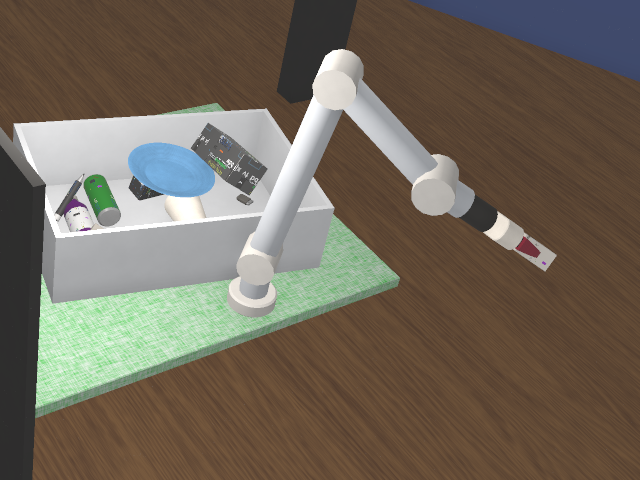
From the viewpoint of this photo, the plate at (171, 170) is 229 cm away.
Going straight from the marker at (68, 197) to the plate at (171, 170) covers 23 cm.
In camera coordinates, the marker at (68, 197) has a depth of 226 cm.
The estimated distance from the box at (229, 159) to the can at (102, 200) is 30 cm.
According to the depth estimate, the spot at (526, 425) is 332 cm from the camera.
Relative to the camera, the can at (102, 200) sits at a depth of 228 cm.
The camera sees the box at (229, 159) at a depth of 222 cm.
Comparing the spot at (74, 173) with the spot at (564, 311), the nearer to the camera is the spot at (74, 173).
